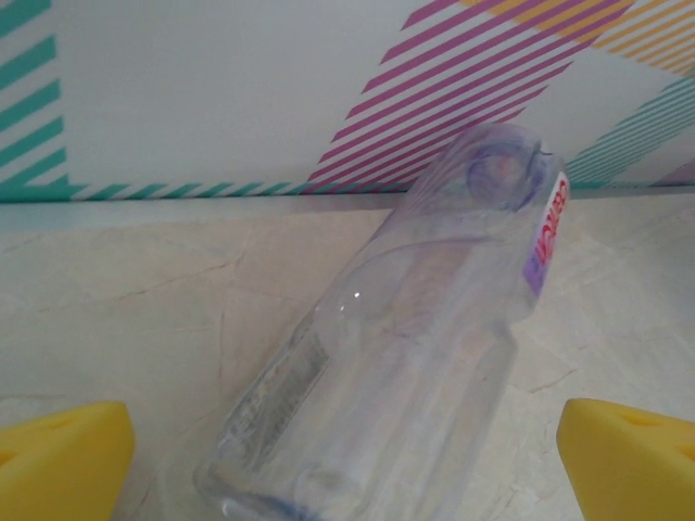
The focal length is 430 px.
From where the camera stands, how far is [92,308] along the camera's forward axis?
0.11m

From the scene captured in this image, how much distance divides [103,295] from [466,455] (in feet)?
0.41

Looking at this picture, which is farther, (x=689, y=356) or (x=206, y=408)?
(x=689, y=356)

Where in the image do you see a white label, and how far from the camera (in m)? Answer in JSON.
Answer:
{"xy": [548, 228], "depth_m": 0.134}

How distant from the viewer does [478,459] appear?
14.7cm

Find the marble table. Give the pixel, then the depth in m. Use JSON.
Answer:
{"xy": [131, 315], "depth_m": 0.117}

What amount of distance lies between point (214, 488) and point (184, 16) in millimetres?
116

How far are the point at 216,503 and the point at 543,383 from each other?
0.14 metres

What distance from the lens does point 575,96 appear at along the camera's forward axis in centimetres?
19.3

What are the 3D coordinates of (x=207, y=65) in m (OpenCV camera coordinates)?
(-0.036, -0.053, 0.114)

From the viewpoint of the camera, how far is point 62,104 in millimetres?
109

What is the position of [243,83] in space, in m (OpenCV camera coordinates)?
(-0.028, -0.052, 0.123)

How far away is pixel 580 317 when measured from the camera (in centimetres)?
21.2

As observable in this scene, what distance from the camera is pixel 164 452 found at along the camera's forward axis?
106mm

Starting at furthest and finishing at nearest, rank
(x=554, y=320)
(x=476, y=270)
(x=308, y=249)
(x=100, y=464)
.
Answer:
(x=554, y=320) → (x=308, y=249) → (x=476, y=270) → (x=100, y=464)

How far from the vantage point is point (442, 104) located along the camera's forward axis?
165mm

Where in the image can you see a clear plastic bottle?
(413, 347)

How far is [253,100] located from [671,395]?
245 mm

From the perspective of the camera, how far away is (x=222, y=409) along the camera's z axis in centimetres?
11.7

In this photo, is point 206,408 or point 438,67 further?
point 438,67

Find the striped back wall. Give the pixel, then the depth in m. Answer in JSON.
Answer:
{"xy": [218, 98], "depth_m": 0.125}
